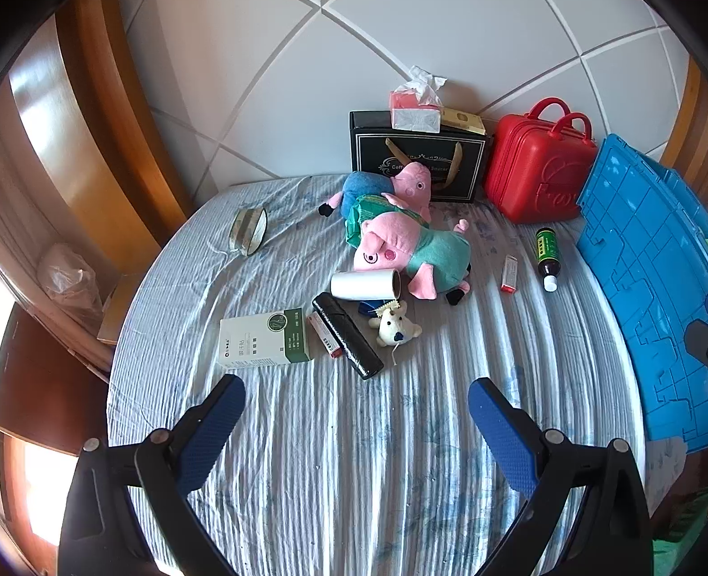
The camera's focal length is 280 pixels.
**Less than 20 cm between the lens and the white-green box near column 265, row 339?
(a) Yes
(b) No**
(b) No

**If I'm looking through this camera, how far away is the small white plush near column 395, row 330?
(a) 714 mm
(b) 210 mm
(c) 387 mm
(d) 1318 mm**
(c) 387 mm

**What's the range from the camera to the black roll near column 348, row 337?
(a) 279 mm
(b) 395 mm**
(b) 395 mm

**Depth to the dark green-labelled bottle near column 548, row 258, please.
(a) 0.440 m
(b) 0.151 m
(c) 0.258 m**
(a) 0.440 m

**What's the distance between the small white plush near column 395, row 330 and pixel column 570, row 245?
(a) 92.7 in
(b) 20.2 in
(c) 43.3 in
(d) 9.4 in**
(b) 20.2 in

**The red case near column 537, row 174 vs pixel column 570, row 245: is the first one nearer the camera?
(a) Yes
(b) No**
(a) Yes

